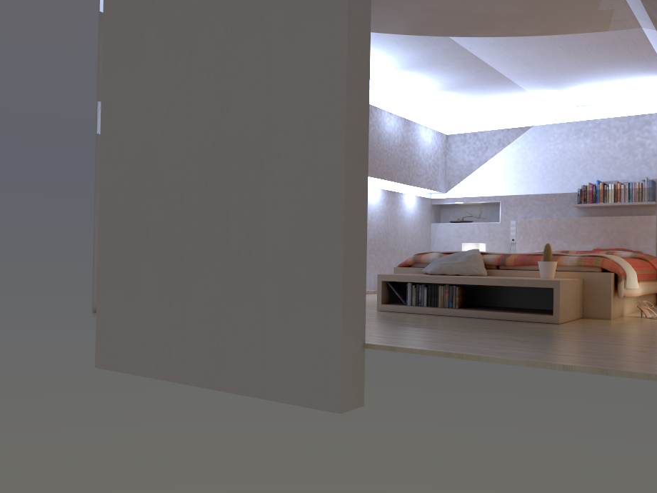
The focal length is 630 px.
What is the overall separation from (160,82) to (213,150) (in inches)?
26.2

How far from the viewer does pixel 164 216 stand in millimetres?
3892

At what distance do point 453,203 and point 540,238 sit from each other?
1.37 m

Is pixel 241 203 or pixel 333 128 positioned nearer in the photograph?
pixel 333 128

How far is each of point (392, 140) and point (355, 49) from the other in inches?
180

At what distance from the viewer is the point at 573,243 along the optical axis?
779 cm

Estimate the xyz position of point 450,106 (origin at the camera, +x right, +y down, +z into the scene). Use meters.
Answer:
(1.54, -1.78, 8.00)

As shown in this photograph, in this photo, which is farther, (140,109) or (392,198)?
(392,198)

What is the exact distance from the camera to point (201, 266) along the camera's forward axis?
3696 mm

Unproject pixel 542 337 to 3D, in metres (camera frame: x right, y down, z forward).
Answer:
(1.23, 0.52, 3.62)

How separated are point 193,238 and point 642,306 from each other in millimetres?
3643

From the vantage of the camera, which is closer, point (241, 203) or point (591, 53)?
point (241, 203)

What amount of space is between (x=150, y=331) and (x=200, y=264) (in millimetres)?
608

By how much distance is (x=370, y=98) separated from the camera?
7.30 m

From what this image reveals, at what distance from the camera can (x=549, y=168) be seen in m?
8.09

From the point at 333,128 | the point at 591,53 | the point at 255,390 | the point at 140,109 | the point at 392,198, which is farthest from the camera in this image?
the point at 392,198

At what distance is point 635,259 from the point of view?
6405 mm

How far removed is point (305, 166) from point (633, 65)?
4.49 m

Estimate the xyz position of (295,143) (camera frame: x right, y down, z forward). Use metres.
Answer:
(-0.17, -0.53, 3.31)

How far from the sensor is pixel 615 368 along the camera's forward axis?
2.60 m

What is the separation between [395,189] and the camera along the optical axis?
8203 millimetres

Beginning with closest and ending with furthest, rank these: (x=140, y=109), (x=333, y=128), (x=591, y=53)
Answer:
1. (x=333, y=128)
2. (x=140, y=109)
3. (x=591, y=53)

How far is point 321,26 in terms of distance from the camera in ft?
10.6
